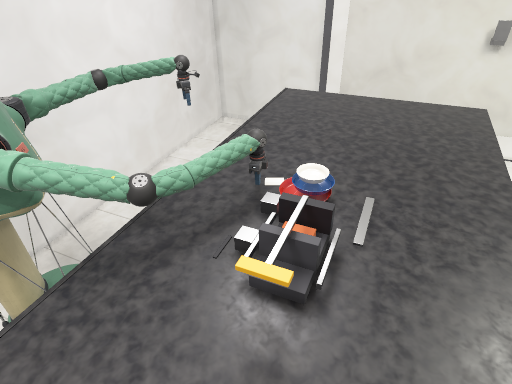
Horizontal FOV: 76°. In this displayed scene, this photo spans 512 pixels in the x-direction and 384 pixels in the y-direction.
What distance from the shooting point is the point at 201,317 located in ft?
3.095

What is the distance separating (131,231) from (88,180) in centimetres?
27.6

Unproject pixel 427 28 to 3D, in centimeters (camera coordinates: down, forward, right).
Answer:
(-146.1, 293.0, 153.2)

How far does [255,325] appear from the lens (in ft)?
3.011

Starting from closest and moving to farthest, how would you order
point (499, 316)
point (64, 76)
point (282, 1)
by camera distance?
point (499, 316) → point (64, 76) → point (282, 1)

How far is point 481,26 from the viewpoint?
2770 mm

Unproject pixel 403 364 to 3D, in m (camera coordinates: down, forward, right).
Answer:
(0.430, 0.818, 0.368)

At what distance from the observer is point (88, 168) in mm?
1094

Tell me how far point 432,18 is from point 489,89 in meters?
0.830

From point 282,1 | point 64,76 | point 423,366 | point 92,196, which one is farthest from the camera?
point 282,1

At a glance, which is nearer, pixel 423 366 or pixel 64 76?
pixel 423 366

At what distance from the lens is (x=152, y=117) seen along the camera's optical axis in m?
3.173

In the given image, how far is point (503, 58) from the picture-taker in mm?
2822

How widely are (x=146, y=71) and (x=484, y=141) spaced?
1900 millimetres

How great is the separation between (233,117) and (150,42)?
159.4 cm

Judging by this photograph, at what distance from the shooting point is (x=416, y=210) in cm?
131.9

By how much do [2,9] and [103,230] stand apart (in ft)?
4.987

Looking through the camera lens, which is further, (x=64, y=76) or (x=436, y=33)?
(x=436, y=33)

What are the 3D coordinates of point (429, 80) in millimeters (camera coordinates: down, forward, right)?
(-1067, 3138, 1661)

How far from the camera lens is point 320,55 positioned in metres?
3.487

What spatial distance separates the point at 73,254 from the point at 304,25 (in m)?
3.013

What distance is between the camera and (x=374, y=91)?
339.5 cm
